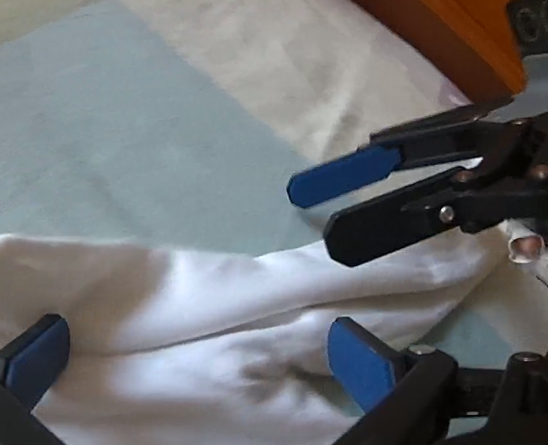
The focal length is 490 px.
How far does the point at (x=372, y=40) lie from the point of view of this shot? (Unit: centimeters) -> around 46.1 centimeters
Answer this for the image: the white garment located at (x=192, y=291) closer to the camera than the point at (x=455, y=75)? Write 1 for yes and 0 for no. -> 1
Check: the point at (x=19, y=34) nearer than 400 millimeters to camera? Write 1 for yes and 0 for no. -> 1
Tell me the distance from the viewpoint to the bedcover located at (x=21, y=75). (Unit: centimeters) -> around 19.6 centimeters
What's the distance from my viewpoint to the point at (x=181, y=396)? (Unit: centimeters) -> around 15.5 centimeters
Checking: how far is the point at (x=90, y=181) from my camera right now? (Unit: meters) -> around 0.189 meters
